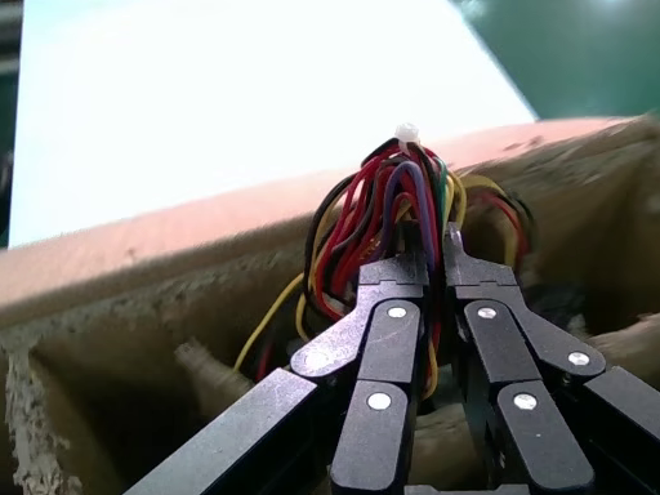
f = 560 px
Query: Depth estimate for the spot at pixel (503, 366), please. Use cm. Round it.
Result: 10 centimetres.
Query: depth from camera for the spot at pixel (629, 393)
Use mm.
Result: 88 millimetres.
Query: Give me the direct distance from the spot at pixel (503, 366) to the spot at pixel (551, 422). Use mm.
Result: 15 millimetres.
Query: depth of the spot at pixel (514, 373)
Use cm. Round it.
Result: 9 centimetres.
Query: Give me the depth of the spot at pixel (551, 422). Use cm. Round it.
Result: 8 centimetres.
